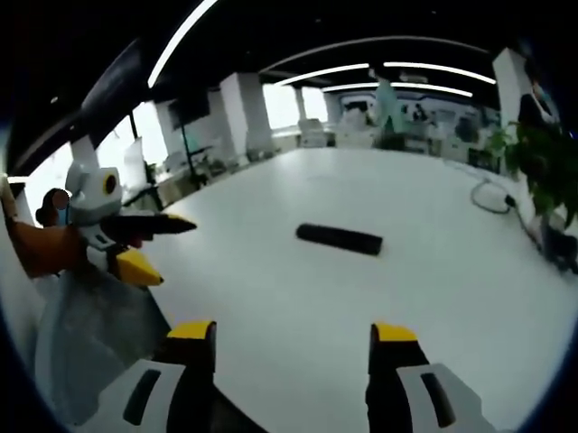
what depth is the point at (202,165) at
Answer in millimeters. Roughly 2032 millimeters.
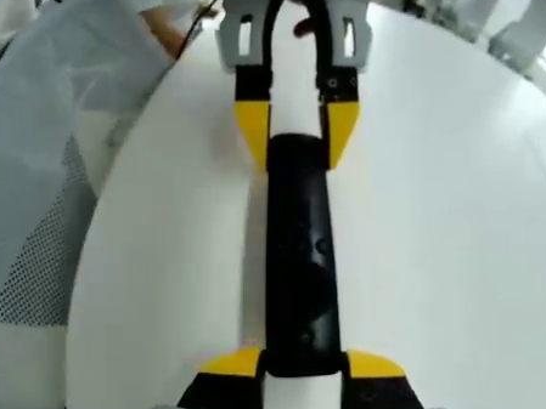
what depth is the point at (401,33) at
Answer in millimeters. Roughly 405 millimeters.
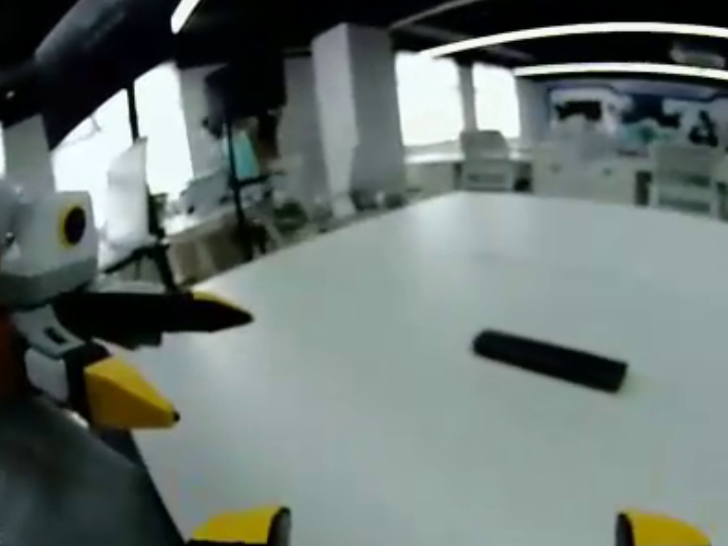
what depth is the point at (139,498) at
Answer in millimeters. Roughly 249 millimeters.
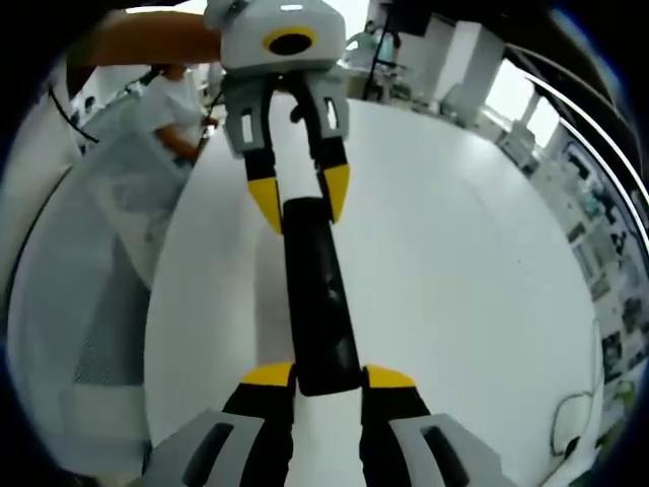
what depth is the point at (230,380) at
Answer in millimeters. Roughly 160 millimeters.
